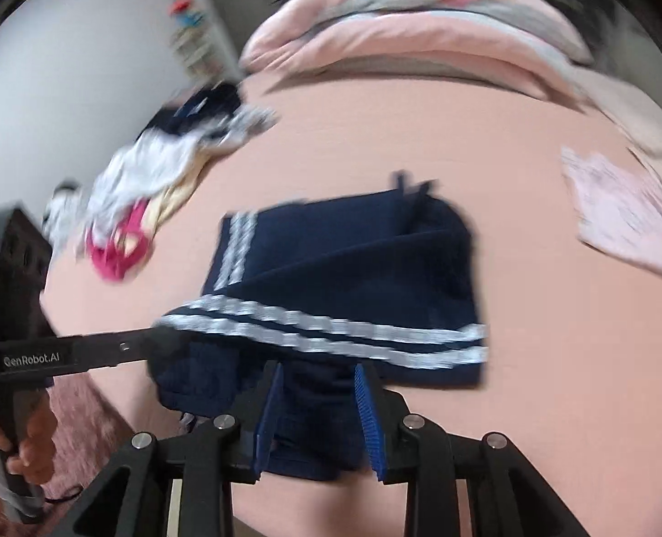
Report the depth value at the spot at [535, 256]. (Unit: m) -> Estimated at 0.194 meters.
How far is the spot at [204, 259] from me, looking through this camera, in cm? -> Depth: 30.2 centimeters.
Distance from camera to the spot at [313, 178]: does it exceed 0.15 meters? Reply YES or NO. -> YES
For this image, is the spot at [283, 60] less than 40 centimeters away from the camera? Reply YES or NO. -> NO
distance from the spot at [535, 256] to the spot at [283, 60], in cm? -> Close to 75.8 centimeters.
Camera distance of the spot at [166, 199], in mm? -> Depth: 395 millimeters.
